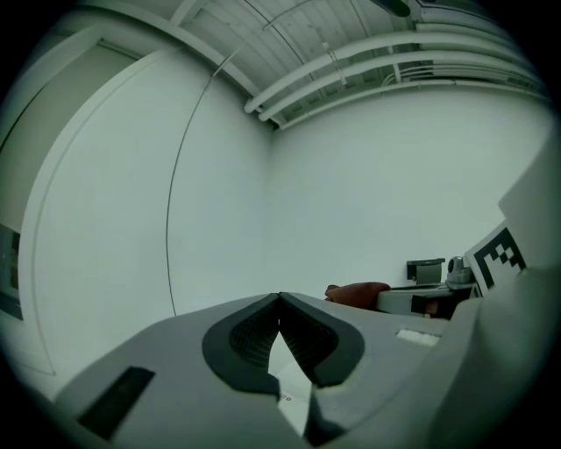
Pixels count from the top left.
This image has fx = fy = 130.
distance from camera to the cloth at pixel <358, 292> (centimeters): 15.0
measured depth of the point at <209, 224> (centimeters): 80.1
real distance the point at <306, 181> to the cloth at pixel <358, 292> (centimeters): 100.6
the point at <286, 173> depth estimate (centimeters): 120.3
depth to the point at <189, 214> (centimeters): 70.3
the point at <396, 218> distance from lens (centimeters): 61.6
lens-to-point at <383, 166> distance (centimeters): 70.5
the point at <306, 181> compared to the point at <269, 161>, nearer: point at <306, 181>
